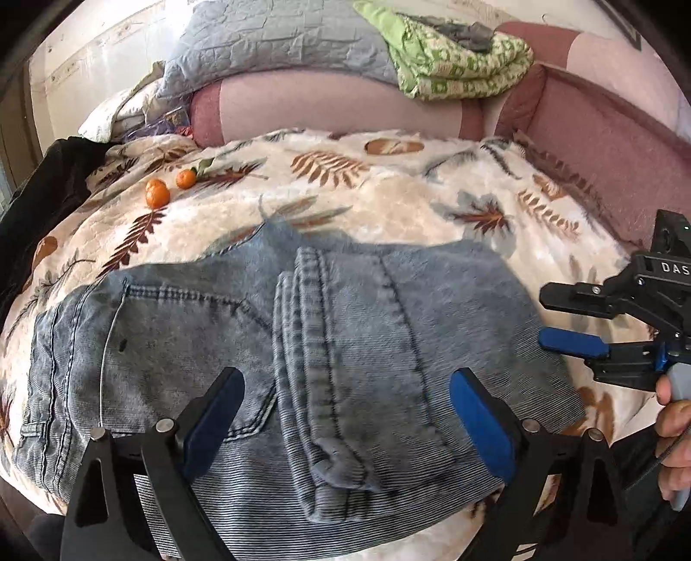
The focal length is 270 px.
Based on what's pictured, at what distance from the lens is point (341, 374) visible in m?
0.142

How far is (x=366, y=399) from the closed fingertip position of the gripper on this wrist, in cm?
2.4

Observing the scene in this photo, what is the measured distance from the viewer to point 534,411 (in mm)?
122

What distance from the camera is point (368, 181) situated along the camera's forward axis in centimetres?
30.5

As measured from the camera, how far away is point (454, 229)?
272mm

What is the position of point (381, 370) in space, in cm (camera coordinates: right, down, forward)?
(2.1, 4.1, 14.5)

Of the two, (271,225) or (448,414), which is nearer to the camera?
(448,414)

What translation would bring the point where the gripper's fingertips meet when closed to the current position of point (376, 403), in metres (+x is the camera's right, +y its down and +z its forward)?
(0.018, 0.022, 0.003)

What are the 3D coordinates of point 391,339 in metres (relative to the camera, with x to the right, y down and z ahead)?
(0.028, 0.026, 0.158)

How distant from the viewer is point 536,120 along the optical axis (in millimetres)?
516

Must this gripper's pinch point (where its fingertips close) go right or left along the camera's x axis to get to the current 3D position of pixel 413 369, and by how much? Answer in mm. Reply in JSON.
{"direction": "right", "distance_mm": 40}

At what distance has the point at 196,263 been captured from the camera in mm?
196

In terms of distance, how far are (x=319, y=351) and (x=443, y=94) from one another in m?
0.643

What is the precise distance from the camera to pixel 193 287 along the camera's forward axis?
0.173 metres

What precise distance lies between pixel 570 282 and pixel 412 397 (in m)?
0.255

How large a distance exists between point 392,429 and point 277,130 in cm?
63.2

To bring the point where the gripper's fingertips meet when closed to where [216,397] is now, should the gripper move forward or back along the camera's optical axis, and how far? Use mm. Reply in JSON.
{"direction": "back", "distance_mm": 50}

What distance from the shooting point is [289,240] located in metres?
0.216

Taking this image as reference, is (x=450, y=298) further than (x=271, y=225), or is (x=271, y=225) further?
(x=271, y=225)

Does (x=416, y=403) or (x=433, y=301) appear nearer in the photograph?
(x=416, y=403)

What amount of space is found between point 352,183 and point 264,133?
362 mm

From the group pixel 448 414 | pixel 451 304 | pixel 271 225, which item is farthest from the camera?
pixel 271 225

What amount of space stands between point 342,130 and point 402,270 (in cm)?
51.6

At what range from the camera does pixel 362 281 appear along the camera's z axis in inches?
7.26

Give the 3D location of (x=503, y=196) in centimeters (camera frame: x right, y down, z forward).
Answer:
(25.4, -16.1, 34.5)

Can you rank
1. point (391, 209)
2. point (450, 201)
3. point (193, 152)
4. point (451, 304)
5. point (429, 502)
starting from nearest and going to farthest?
point (429, 502) → point (451, 304) → point (391, 209) → point (450, 201) → point (193, 152)

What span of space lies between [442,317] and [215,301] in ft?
0.517
